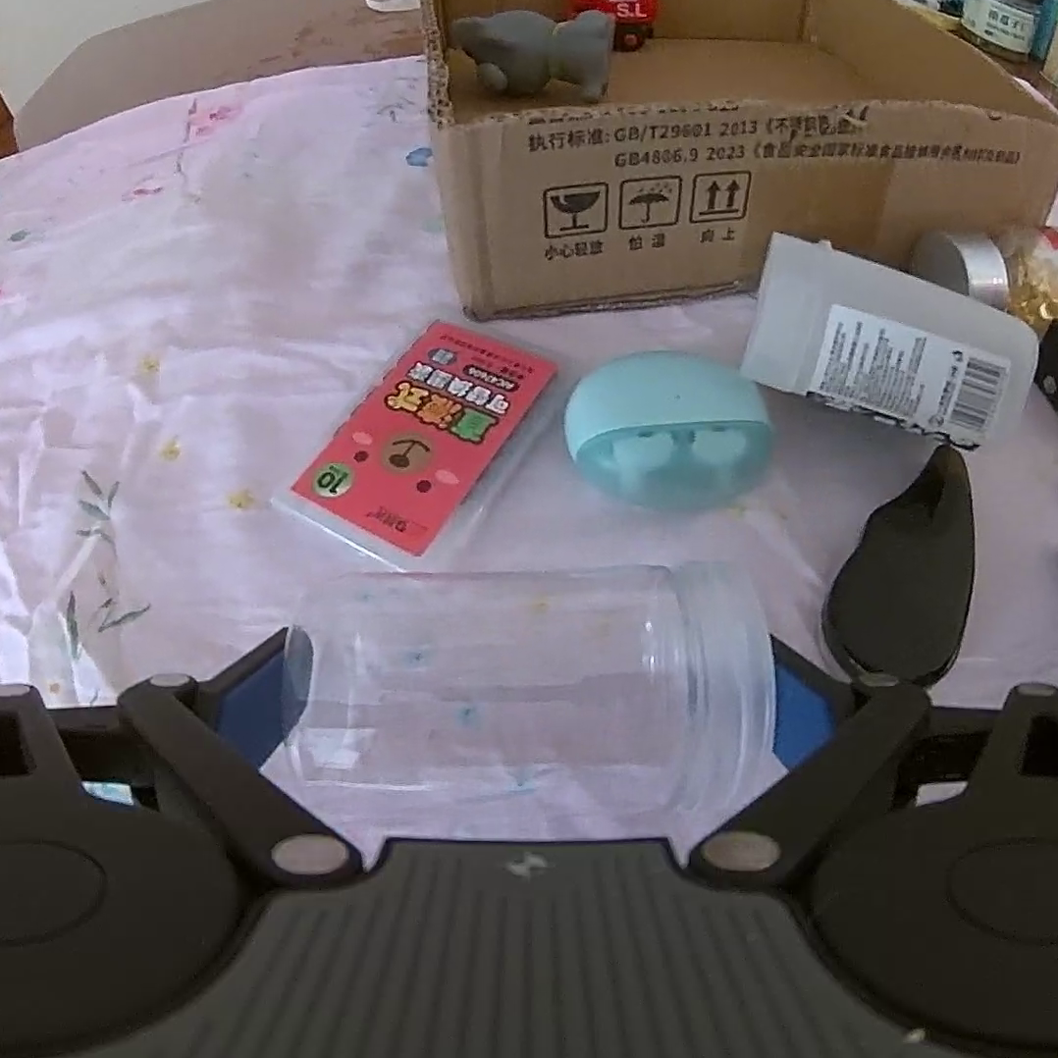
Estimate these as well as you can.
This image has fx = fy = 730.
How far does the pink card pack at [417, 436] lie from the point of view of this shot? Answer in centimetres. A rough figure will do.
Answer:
Roughly 21 cm.
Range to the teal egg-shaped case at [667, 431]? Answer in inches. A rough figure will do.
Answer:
8 in or so.
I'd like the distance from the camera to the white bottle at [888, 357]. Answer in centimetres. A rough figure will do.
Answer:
17 cm, roughly.
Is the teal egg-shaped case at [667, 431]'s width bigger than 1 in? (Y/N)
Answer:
Y.
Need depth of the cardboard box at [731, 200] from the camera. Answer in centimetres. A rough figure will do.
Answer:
About 22 cm.
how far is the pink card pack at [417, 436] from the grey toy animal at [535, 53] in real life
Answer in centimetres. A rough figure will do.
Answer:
Just about 21 cm.
